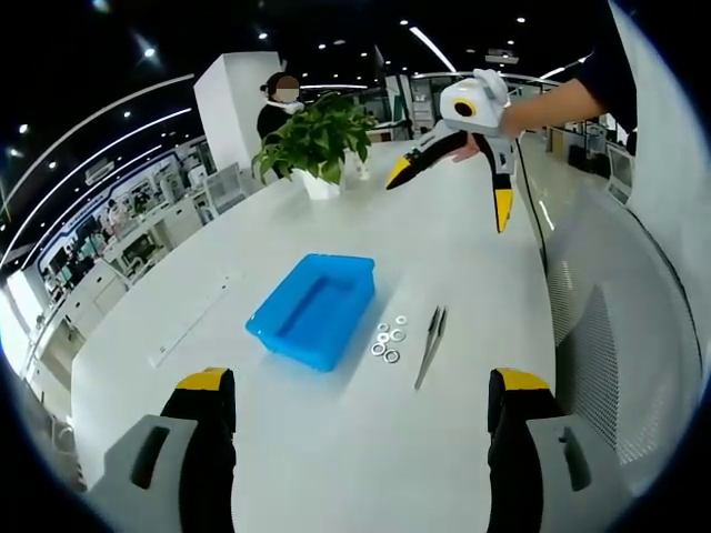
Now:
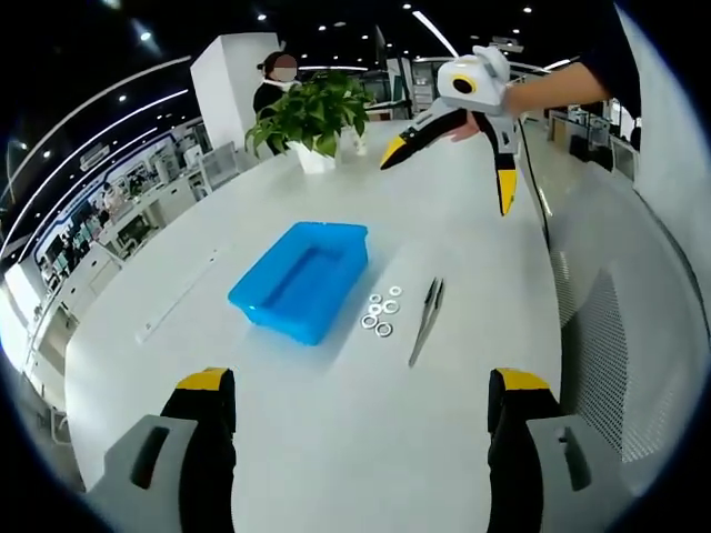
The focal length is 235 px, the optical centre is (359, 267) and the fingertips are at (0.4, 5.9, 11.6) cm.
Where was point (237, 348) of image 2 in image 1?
[251, 372]
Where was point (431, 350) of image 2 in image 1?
[435, 374]
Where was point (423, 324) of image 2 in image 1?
[427, 351]
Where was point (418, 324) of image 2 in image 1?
[422, 351]
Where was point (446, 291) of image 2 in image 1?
[448, 319]
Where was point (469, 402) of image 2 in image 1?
[470, 421]
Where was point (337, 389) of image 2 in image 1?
[349, 411]
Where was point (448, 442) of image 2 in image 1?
[451, 455]
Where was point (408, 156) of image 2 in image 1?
[411, 176]
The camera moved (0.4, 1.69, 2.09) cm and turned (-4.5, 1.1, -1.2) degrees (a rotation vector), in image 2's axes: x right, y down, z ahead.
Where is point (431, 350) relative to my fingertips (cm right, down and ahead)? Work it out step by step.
Same point in image 1: (435, 374)
Lens distortion: too large to triangulate
Depth ≈ 21.5 cm
Right of the camera ≈ 7.1 cm
Down from the camera ≈ 8.2 cm
Offset = (right, down, depth) − fingertips = (7.1, 8.2, 21.5) − (0.4, 5.9, 11.6) = (6.7, 2.3, 9.9) cm
Is that point where the fingertips would close? no
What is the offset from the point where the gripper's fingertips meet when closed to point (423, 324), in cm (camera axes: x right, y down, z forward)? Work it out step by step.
Same point in image 1: (427, 351)
Lens distortion: small
Corrected for the turn = (427, 351) rotated by (4.5, -1.1, 1.2) degrees = (419, 332)
Parallax in y = 332 − 324 = 8 px, too small to triangulate
Depth ≈ 23.9 cm
Right of the camera ≈ 6.8 cm
Down from the camera ≈ 6.1 cm
Offset = (right, down, depth) − fingertips = (6.8, 6.1, 23.9) − (0.4, 5.9, 11.6) = (6.4, 0.2, 12.3) cm
Is that point where the fingertips would close? no
